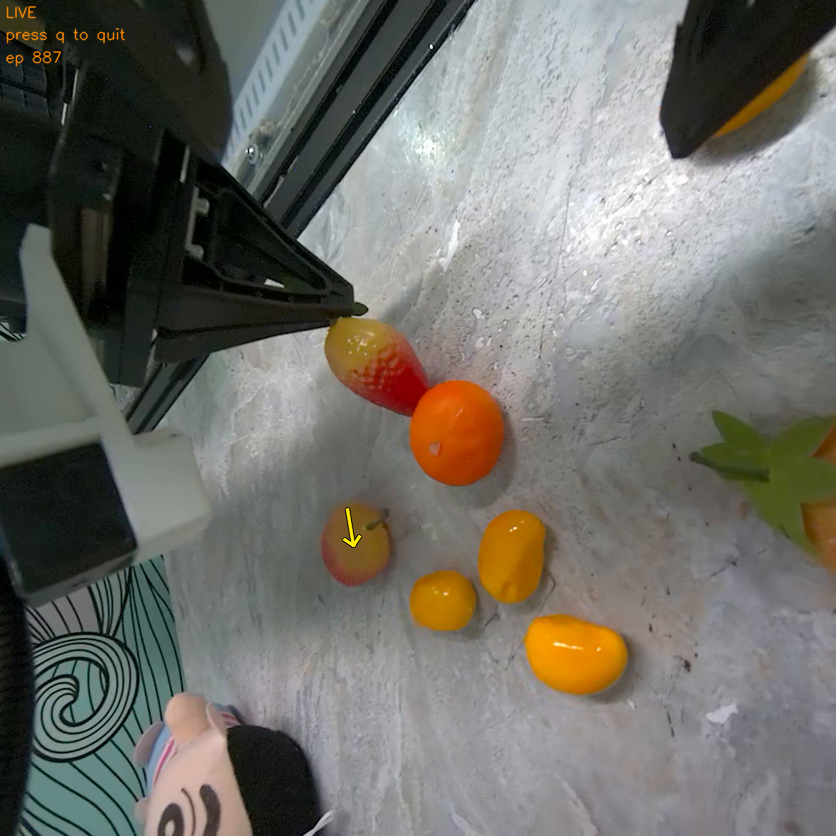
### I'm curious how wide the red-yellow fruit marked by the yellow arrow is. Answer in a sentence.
The real-world width of the red-yellow fruit marked by the yellow arrow is close to 39 millimeters.

